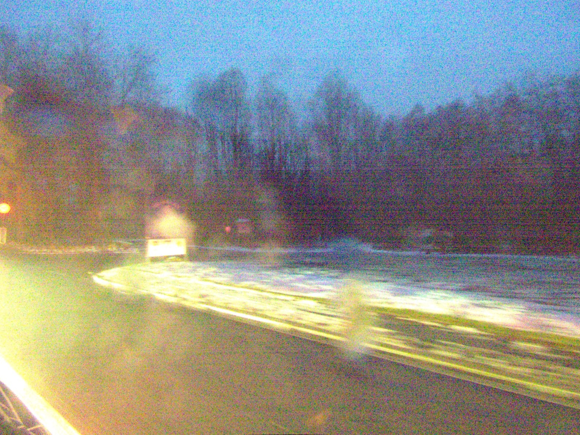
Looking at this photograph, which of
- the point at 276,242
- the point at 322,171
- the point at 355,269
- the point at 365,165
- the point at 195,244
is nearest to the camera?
the point at 355,269

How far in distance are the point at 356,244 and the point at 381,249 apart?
10428 mm

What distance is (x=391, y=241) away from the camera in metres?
38.1

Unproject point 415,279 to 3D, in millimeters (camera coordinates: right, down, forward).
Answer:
(3961, 1902, 11424)

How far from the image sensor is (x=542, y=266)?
643 inches

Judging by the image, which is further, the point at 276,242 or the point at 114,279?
the point at 276,242

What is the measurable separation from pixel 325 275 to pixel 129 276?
603cm

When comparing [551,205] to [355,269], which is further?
[551,205]

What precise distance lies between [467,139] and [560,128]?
25.4 feet

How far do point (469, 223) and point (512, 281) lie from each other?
33.7m

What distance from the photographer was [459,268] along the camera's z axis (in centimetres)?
1513

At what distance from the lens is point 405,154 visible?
44.0 meters

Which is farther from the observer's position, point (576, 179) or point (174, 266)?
point (576, 179)

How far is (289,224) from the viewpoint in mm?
30534

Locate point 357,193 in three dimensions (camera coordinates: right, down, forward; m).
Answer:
(10.95, -3.73, 58.13)

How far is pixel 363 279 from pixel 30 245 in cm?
2514

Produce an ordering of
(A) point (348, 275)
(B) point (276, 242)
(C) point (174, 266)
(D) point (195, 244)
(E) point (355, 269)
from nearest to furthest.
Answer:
1. (A) point (348, 275)
2. (C) point (174, 266)
3. (E) point (355, 269)
4. (B) point (276, 242)
5. (D) point (195, 244)

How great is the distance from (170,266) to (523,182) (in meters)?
34.4

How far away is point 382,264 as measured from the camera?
17.0m

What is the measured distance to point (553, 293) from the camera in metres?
9.05

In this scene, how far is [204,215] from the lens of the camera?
1362 inches

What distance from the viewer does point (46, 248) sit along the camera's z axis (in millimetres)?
23886

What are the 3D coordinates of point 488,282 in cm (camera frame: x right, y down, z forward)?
(593, 188, 1080)
